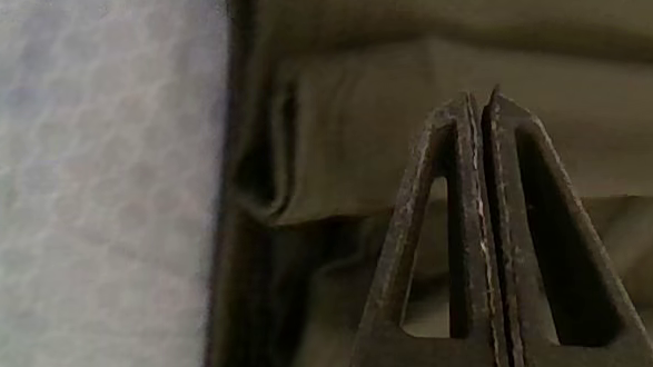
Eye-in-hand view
What's the distance from my viewpoint to the spot at <206, 204> in m? Roughly is fine.
0.18

Please tell me the depth of the spot at <391, 9> as seen from the camera. I need it in m. Roughly is fine.
0.17

Compare the depth of the spot at <110, 235> and the spot at <613, 176>. Which is farther?
spot at <613, 176>

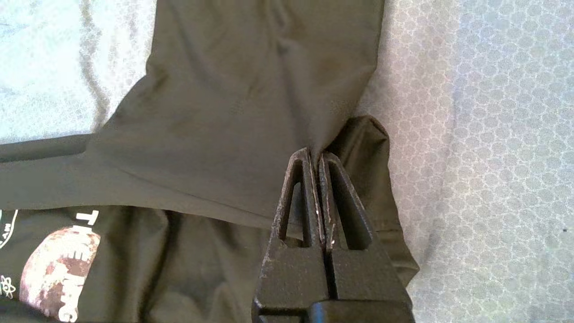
What's the distance from my viewpoint to the shirt near <233, 102> in m? Roughly is fine.
0.19

Please tell me the depth of the spot at <337, 93> as seen from the camera. I need it in m. Roughly is fine.
0.16

